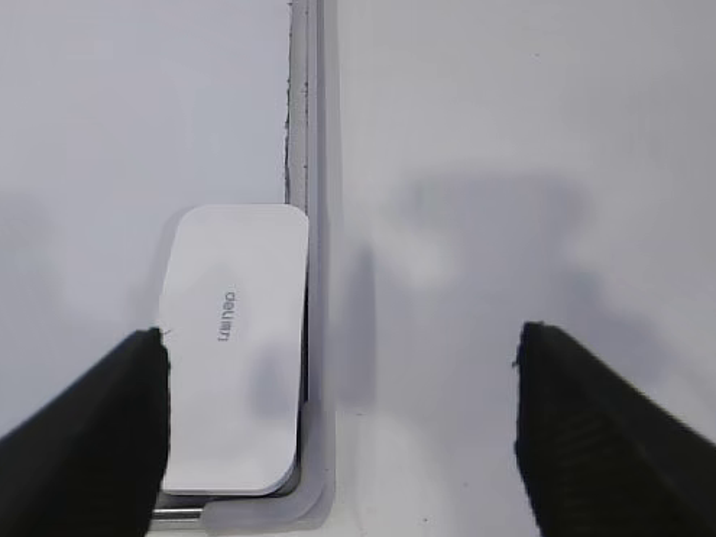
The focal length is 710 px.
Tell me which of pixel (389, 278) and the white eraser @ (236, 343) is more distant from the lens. pixel (389, 278)
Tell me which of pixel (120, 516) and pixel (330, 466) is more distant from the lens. pixel (330, 466)
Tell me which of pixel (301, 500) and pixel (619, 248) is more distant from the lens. pixel (619, 248)
